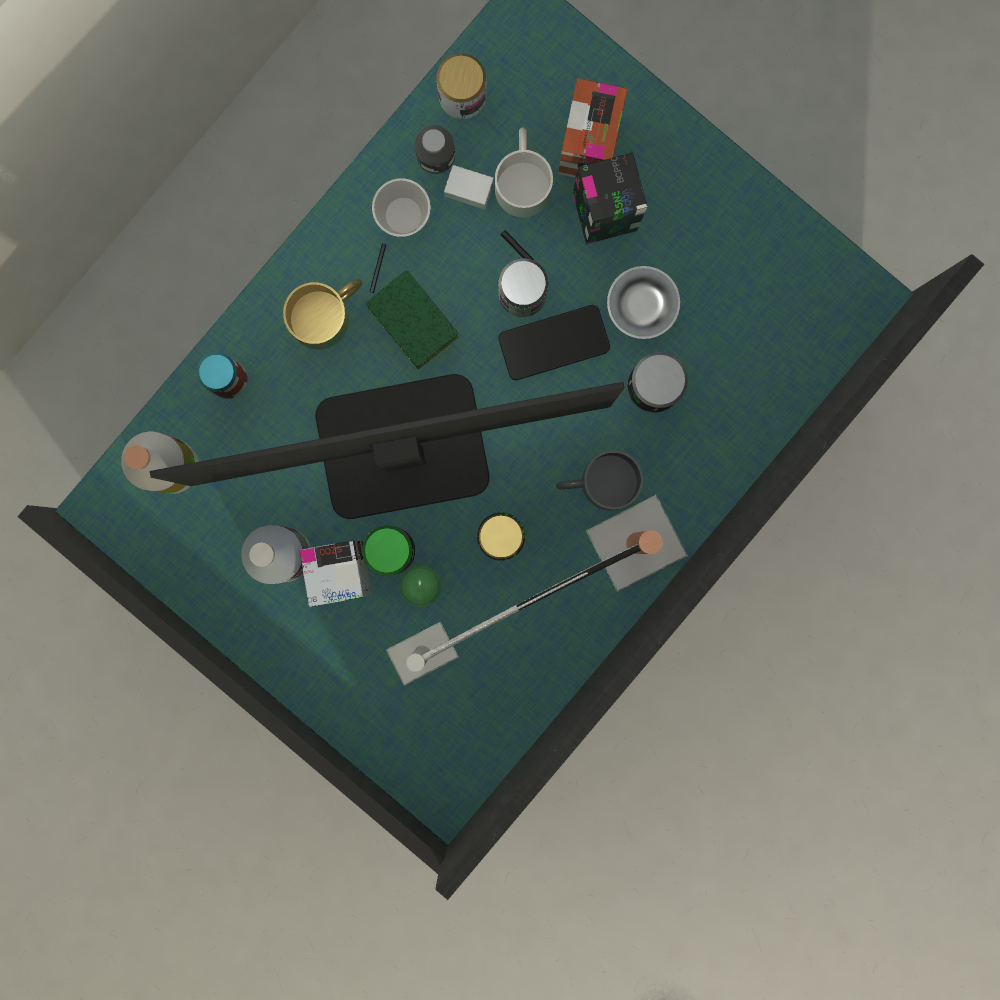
> what is distance of the mug seen at (609, 480) to the camera
approximately 3.10 m
> What's the as-the-crow-flies distance from the mug seen at (609, 480) to the spot at pixel (716, 998)?
approximately 1.05 m
> How far is the box seen at (591, 125) from me, looking through this camera?
approximately 2.93 m
